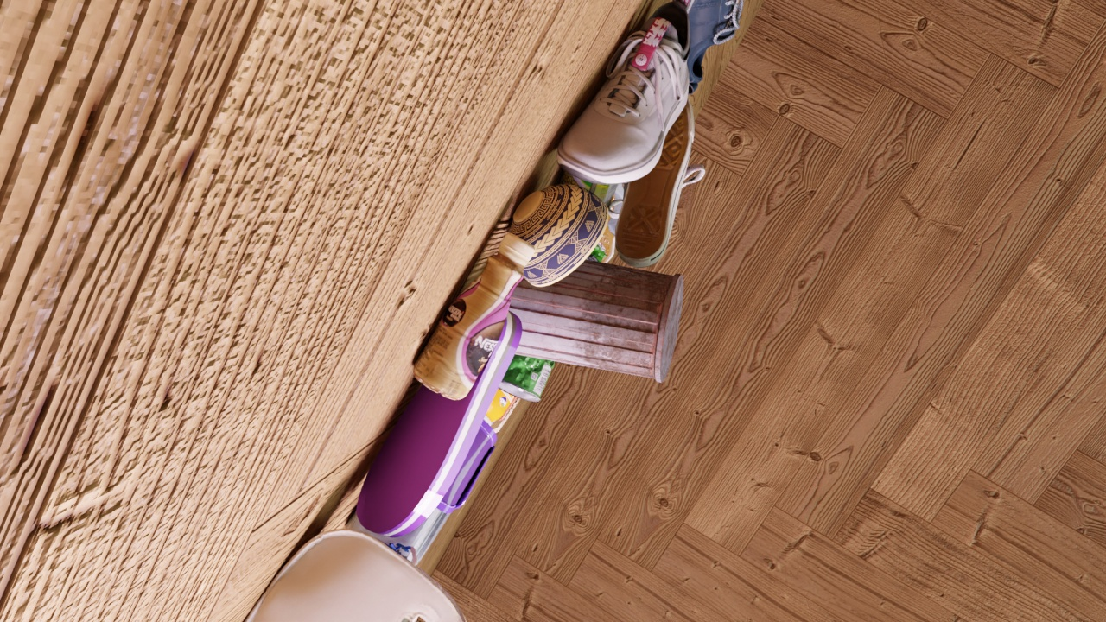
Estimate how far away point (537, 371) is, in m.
0.979
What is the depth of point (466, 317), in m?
0.736
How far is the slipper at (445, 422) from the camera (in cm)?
83.6
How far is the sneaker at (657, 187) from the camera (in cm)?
97.5
